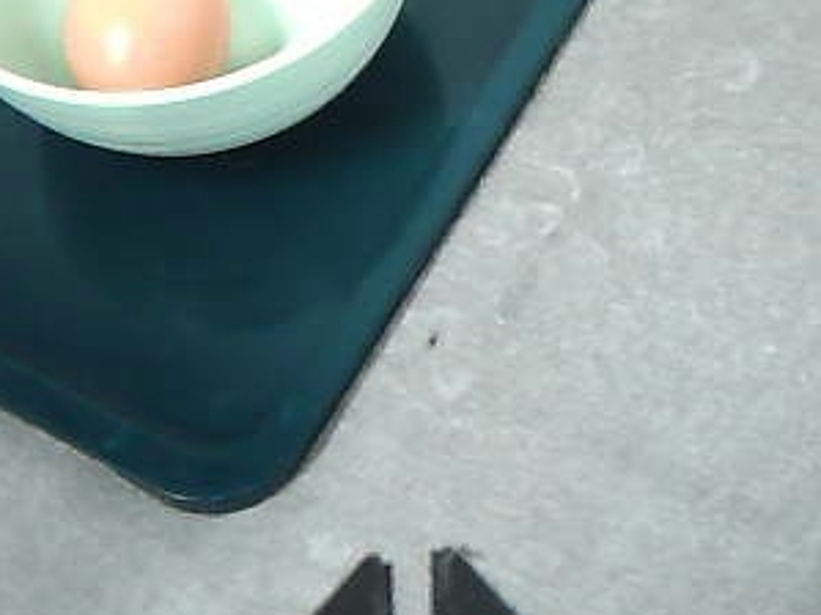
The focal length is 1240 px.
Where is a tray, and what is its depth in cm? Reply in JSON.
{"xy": [174, 314], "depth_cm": 31.9}
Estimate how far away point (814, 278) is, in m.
0.32
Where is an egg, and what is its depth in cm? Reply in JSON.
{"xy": [149, 15], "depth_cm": 30.9}
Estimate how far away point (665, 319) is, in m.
0.31
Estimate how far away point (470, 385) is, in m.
0.31
